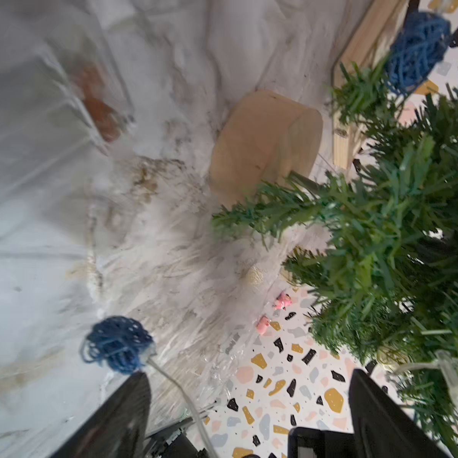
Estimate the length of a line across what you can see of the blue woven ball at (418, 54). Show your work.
Physical size ≈ 2.3 cm
Edge pixels: (394, 42), (435, 63)
Apparent size = √((435 − 394)² + (63 − 42)²) = 46 px
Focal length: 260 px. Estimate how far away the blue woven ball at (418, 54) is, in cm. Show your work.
Distance = focal length × physical size / apparent size = 260 × 2.3 / 46 = 13.0 cm
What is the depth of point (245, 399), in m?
0.828
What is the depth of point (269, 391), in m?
0.832
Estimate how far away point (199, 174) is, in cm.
21.0
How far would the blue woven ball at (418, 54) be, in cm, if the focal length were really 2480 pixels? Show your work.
Distance = focal length × physical size / apparent size = 2480 × 2.3 / 46 = 124.0 cm
